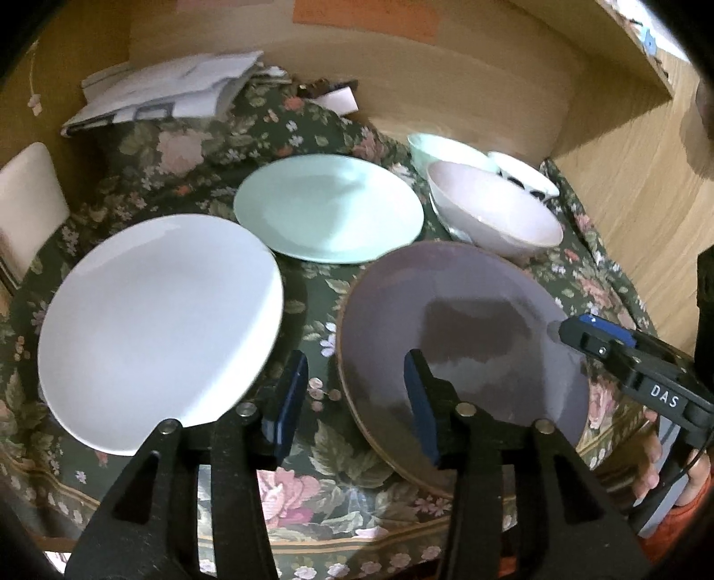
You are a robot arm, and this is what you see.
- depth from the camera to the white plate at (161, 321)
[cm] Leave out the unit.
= 15.0
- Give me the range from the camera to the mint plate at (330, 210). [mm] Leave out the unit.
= 261
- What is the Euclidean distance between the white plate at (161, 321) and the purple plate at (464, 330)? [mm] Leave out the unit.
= 211
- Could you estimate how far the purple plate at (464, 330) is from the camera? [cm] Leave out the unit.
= 18.3
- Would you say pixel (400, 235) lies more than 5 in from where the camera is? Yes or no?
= yes
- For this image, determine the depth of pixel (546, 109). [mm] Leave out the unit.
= 345
